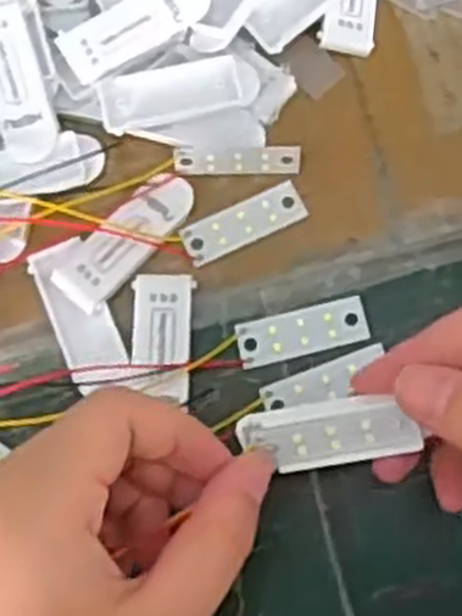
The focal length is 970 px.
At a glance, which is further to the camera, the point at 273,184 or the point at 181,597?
the point at 273,184

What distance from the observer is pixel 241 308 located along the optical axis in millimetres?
355

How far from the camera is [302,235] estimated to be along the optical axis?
35.7 centimetres

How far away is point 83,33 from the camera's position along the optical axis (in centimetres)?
35.4

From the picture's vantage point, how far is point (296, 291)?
1.163 feet

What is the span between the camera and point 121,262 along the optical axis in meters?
0.350

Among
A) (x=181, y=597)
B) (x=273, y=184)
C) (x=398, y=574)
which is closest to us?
(x=181, y=597)

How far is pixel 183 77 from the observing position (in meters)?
0.358

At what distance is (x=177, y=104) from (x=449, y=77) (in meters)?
0.106

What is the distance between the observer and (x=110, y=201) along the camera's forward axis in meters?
0.359

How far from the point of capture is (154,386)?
1.120 feet

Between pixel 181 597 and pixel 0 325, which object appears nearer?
pixel 181 597

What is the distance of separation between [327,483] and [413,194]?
0.360 ft

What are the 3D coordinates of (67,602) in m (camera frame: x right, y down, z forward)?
(-0.038, 0.068, 0.240)

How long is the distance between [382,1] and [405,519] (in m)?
0.195

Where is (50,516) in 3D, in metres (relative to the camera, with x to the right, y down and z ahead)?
(-0.042, 0.048, 0.239)

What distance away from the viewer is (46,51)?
1.170ft

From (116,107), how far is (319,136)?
0.252ft

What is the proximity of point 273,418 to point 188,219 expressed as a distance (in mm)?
102

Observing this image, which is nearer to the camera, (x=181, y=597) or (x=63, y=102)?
(x=181, y=597)

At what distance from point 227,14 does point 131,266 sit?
0.333 feet

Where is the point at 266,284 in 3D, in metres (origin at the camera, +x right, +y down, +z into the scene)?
(0.013, -0.009, 0.355)

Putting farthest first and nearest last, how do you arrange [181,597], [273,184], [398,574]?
[273,184], [398,574], [181,597]
